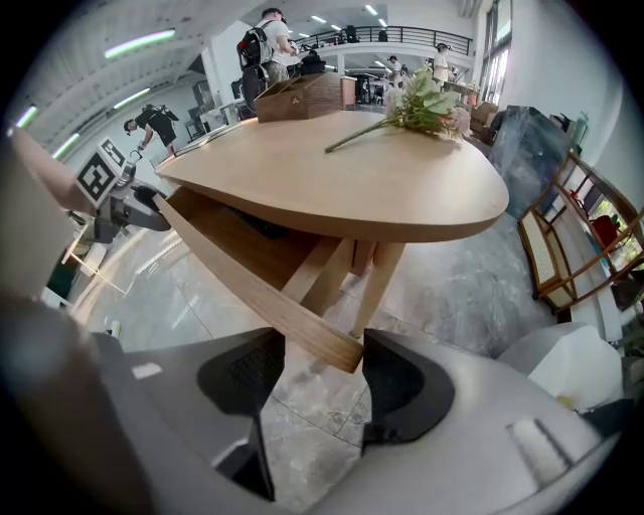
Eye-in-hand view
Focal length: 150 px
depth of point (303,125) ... 22 cm
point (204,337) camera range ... 42 cm
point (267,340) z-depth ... 7 cm
